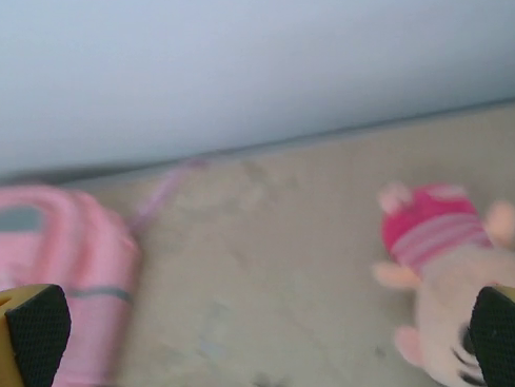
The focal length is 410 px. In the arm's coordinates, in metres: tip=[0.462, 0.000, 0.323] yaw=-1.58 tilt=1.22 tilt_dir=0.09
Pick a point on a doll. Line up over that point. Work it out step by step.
Doll: pixel (441, 242)
Going straight down, the gripper lands: below the image
Error right in the image ≈ 0.077 m
Error up in the image ≈ 0.137 m
Image right, in the arm's axes = (cos(yaw), sin(yaw)) = (cos(-1.58), sin(-1.58)) = (-0.009, -1.000)
Image up, in the arm's axes = (-sin(yaw), cos(yaw)) = (1.000, -0.009)
Move = error right × image right + error up × image up = 0.077 × (-0.009, -1.000) + 0.137 × (1.000, -0.009) = (0.136, -0.078) m
Target = tip + move = (0.462, 0.000) + (0.136, -0.078) = (0.598, -0.078) m
Distance to move = √(0.136² + (-0.078)²) = 0.157 m
Lined up already (within 0.02 m)? 0.157 ≥ 0.02, so no
